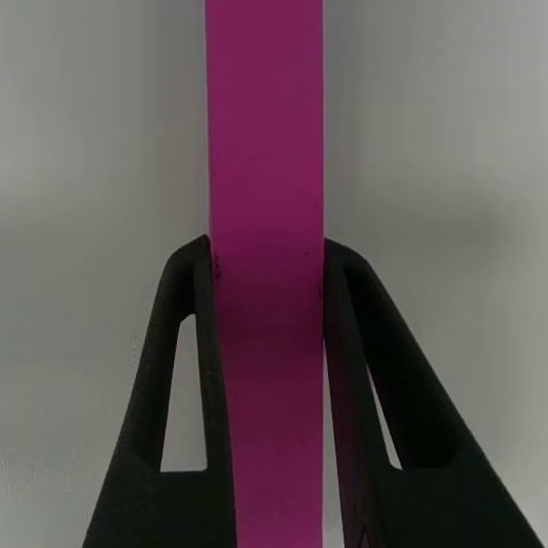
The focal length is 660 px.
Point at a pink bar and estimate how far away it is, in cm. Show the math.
Location: (263, 233)
Edge pixels: (212, 256), (324, 254)
Apparent size = √((324 - 212)² + (256 - 254)²) = 112 px
True size ≈ 1.9 cm
Distance from the camera = focal length × true size / apparent size = 660 × 1.9 / 112 = 11.2 cm
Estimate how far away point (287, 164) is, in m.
0.106
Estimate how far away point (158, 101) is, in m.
0.126
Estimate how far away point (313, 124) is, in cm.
10.4
